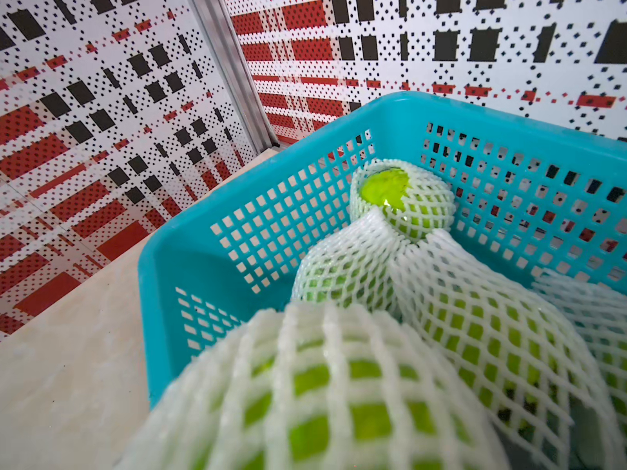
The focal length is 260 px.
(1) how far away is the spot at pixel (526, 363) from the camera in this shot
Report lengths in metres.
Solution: 0.115 m
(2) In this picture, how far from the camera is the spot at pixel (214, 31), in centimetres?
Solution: 38.6 cm
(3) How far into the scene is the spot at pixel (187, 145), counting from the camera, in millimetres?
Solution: 444 mm
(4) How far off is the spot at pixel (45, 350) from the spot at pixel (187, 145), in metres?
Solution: 0.313 m
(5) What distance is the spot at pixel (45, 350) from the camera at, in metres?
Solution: 0.297 m
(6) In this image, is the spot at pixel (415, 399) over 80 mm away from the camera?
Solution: No
